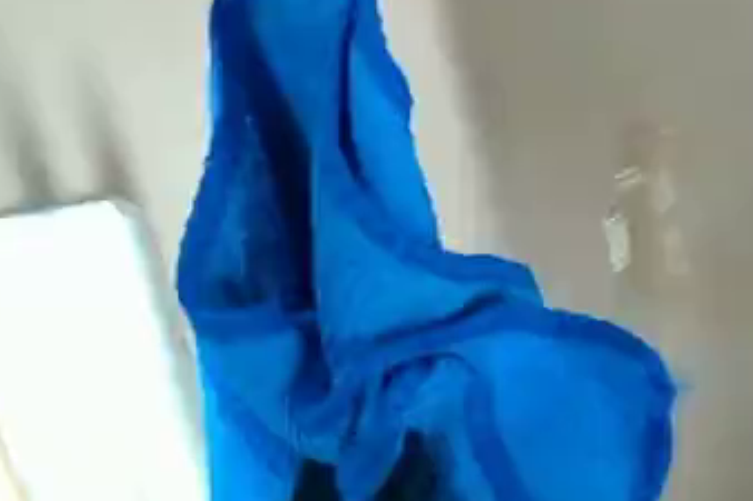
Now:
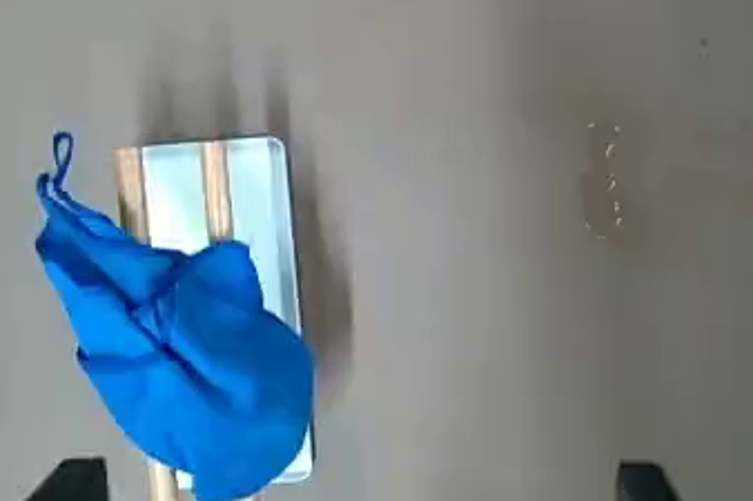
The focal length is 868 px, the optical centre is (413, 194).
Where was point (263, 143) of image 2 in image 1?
[104, 205]
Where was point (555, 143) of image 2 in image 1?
[580, 158]
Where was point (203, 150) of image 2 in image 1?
[14, 225]
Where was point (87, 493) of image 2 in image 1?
on the gripper
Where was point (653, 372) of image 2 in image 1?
out of view
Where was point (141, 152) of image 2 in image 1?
out of view
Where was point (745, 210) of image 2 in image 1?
out of view
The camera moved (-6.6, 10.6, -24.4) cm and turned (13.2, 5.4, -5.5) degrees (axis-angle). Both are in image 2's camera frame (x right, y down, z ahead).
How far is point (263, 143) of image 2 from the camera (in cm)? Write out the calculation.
In image 1: (104, 205)
Lens distortion: small
Without the rotation = (104, 205) rotated by (-13.2, -5.4, 5.5) degrees = (-11, 377)
Disparity in x = -11 − 263 = -274 px
Pixels from centre = -11 − 413 = -424 px
Depth = (focal length × move right − pixels from centre × move ahead) / disparity = (868 × (-6.6) − (-424) × (-24.4)) / (-274) = (-5728.8 − 10345.6) / (-274) = -16074.4 / (-274) = 58.7 cm
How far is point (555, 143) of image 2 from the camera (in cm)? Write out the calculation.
In image 1: (580, 158)
Lens distortion: small
Without the rotation = (580, 158) rotated by (-13.2, -5.4, 5.5) degrees = (492, 371)
Disparity in y = 371 − 143 = 228 px
Pixels from centre = 371 − 194 = 177 px
Depth = (focal length × move down − pixels from centre × move ahead) / disparity = (868 × 10.6 − 177 × (-24.4)) / 228 = (9200.8 − (-4318.8)) / 228 = 13519.6 / 228 = 59.3 cm
